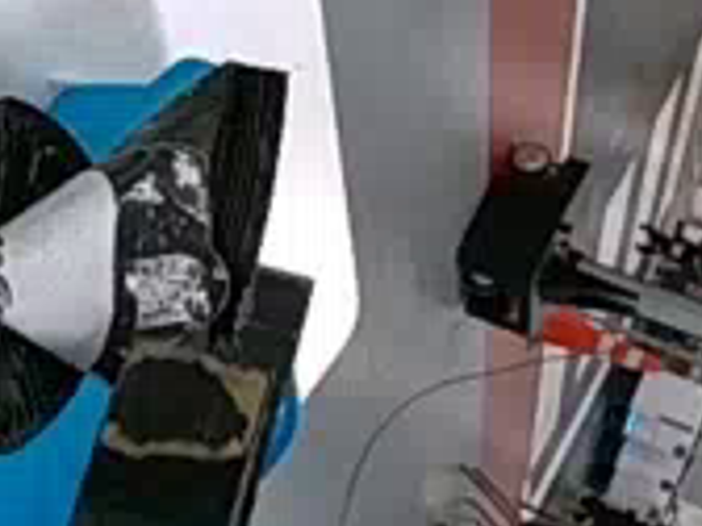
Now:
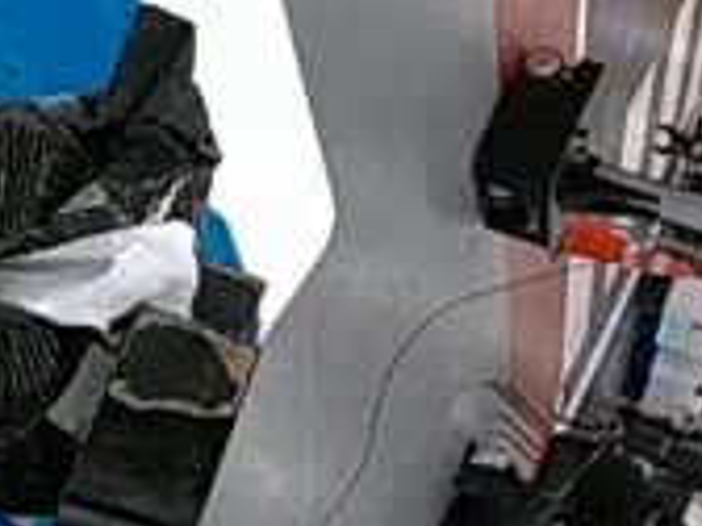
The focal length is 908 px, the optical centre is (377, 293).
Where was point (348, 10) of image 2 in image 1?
[352, 99]
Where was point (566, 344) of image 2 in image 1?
[536, 432]
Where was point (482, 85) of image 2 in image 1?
[472, 177]
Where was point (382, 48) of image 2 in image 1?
[381, 136]
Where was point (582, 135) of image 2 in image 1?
[566, 230]
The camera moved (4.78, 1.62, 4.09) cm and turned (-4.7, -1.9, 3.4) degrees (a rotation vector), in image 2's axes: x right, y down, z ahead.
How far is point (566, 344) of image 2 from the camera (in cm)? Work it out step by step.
Match in image 1: (536, 432)
Lens distortion: small
Without the rotation = (536, 432) rotated by (4.7, 1.9, -3.4) degrees = (571, 347)
Shift in x = 571 - 566 = 5 px, too small to triangulate
Estimated depth: about 643.2 cm
